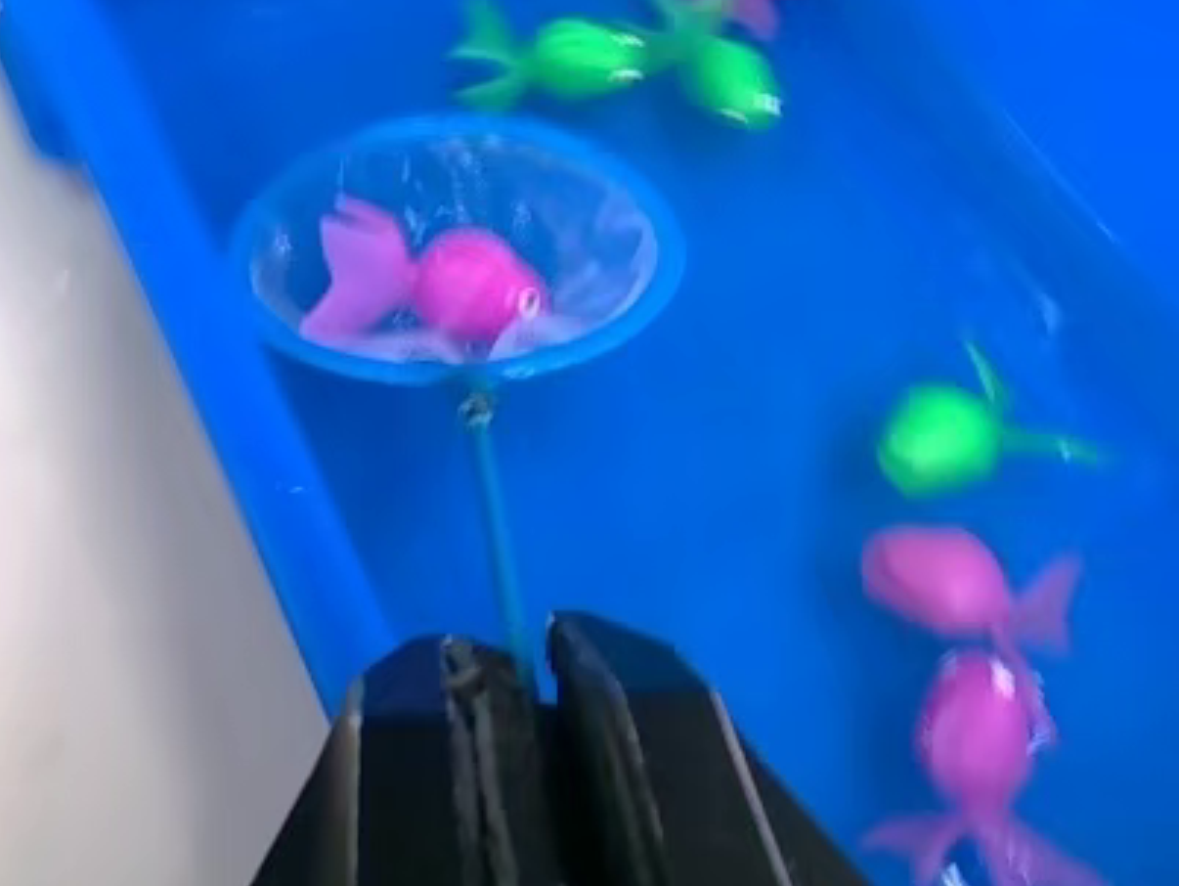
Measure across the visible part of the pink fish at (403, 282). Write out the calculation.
Physical span ≈ 3.4 cm
Opposite edges: (330, 268), (540, 310)
Span in the image = √((540 − 330)² + (310 − 268)²) = 214 px
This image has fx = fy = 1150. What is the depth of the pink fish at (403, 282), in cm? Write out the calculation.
Depth = focal length × physical span ÷ span in the image = 1150 × 3.4 ÷ 214 = 18.3 cm
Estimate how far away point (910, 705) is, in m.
0.177
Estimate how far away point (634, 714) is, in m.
0.071
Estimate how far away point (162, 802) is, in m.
0.185
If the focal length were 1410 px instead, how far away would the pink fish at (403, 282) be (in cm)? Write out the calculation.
Depth = focal length × physical span ÷ span in the image = 1410 × 3.4 ÷ 214 = 22.4 cm
